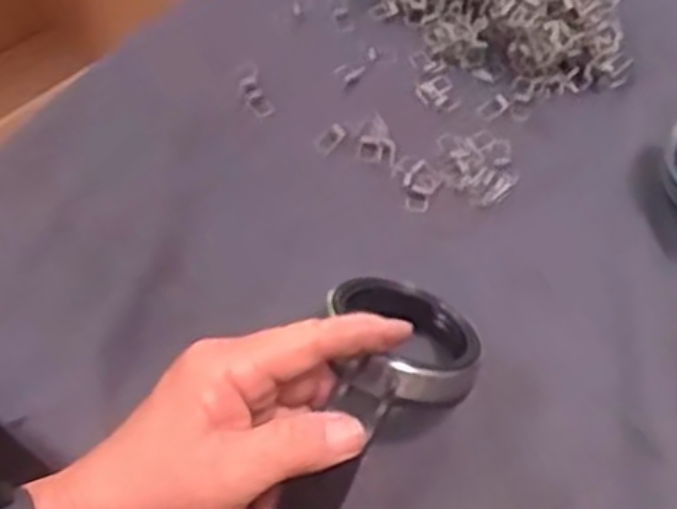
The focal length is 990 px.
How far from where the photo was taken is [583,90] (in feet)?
1.812

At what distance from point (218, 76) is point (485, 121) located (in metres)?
0.143

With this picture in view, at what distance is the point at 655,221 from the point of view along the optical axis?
500 millimetres

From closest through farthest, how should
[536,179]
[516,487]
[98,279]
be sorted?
[516,487] → [98,279] → [536,179]

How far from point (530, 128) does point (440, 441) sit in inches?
7.44

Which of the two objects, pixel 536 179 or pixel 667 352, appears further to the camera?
pixel 536 179

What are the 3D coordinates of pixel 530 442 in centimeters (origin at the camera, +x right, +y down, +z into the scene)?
(8.3, 8.2, 43.3)

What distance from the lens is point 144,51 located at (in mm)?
545

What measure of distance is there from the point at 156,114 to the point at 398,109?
129mm

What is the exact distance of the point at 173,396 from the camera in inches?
14.39

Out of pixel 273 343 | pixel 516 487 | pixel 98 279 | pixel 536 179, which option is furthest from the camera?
pixel 536 179

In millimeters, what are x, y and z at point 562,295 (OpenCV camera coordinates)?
(106, 20, 478)

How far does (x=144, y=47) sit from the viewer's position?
1.801 feet

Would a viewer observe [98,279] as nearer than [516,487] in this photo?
No

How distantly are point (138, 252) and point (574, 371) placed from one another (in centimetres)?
21.2

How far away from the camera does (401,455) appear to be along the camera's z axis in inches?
16.78

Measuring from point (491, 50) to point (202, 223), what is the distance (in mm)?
186

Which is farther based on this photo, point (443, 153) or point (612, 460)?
point (443, 153)

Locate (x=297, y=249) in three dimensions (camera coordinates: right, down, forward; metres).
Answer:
(-0.020, -0.002, 0.485)

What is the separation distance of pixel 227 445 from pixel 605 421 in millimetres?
179

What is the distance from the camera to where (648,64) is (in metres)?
0.574

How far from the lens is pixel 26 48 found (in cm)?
115.3

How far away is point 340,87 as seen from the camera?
545mm
